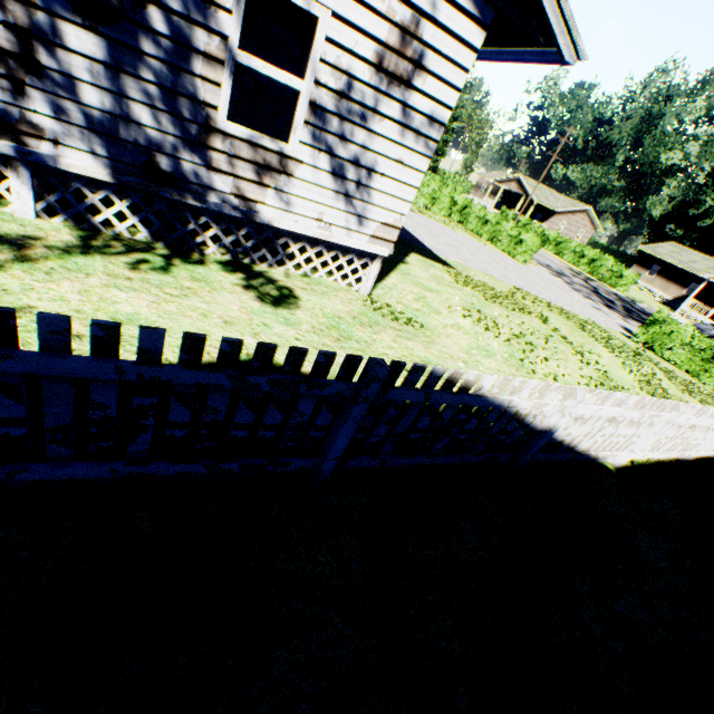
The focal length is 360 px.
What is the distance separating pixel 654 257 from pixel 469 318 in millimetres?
54784

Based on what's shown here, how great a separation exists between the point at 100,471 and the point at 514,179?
64.0 meters

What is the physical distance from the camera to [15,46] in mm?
3588

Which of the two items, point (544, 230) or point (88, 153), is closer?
point (88, 153)

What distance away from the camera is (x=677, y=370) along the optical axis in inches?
690

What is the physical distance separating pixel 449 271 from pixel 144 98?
7670 millimetres

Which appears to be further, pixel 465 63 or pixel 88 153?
pixel 465 63

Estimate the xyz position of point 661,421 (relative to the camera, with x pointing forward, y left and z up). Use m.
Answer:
(4.95, -4.21, -0.89)

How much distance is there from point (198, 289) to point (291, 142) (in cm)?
241

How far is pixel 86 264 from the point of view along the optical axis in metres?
4.14

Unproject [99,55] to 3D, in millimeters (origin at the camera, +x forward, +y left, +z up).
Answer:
(3814, 2748, 3224)

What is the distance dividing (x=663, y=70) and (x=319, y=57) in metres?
107

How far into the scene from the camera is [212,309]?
4367 mm

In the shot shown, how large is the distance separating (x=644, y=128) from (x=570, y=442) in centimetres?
10048

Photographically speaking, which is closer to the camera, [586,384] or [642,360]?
[586,384]

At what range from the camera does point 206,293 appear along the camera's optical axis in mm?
4605

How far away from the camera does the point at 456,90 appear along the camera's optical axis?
5191mm

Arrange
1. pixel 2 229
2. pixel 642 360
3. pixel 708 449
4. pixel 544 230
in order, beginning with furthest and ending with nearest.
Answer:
pixel 544 230, pixel 642 360, pixel 708 449, pixel 2 229

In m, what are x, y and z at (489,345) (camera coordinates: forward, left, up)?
(7.02, -2.60, 0.23)

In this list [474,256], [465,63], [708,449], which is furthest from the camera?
[474,256]

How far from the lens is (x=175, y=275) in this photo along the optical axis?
4.69 metres

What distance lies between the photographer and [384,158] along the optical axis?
17.9 feet

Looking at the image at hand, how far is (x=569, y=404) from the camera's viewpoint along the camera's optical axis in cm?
363
